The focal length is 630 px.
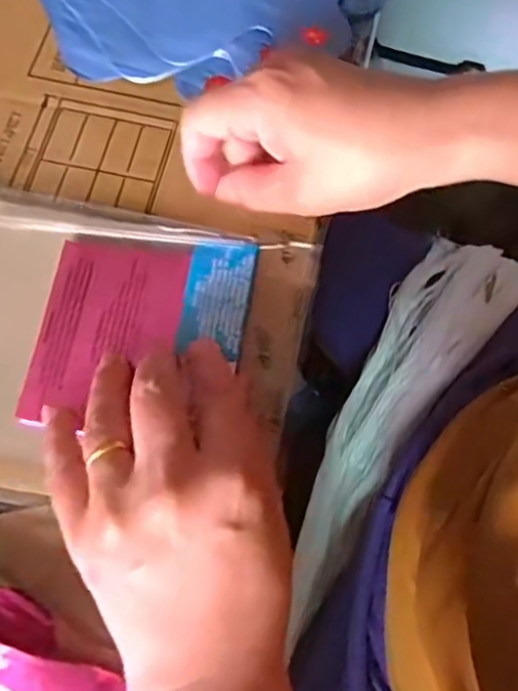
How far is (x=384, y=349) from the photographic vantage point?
0.540 metres

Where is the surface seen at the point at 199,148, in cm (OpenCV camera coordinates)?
(-2.6, -9.2, 28.3)

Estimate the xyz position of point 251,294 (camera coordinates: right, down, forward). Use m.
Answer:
(-0.002, -0.028, 0.309)

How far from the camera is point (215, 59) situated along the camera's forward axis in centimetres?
33.5

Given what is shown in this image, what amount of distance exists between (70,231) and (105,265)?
0.025m

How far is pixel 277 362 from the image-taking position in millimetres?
310

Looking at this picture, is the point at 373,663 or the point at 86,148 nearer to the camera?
the point at 86,148

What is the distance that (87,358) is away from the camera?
11.75 inches

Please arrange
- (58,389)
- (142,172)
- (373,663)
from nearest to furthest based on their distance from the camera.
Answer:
1. (58,389)
2. (142,172)
3. (373,663)

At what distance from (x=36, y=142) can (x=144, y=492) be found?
20.6cm

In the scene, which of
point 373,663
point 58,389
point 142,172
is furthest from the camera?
point 373,663

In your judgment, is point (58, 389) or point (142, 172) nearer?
point (58, 389)

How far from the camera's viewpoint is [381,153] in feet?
0.816

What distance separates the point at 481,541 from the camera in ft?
1.055

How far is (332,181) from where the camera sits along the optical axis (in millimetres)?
259

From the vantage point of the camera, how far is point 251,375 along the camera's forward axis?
1.003 feet

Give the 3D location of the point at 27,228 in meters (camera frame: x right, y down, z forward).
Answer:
(-0.109, -0.060, 0.317)

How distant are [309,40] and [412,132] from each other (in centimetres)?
12.4

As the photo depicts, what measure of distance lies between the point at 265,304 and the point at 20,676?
174mm

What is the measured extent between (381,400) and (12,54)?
36.1 cm

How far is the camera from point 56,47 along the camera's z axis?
0.351 meters

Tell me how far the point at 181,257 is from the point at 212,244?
0.053ft

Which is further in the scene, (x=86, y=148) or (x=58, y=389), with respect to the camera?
(x=86, y=148)
